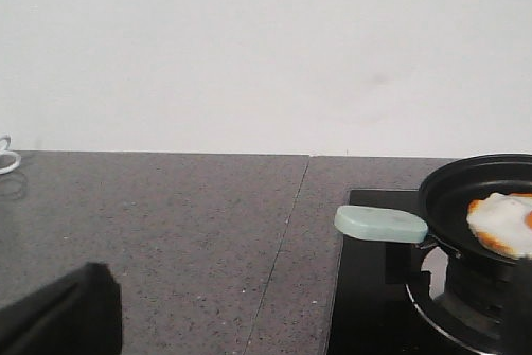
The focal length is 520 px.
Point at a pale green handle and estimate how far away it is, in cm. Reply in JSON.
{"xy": [360, 222], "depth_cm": 31.5}
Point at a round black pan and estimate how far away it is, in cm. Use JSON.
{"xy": [455, 184], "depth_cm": 44.9}
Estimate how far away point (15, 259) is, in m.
0.50
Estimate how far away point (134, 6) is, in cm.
62.6
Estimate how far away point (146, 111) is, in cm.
69.5
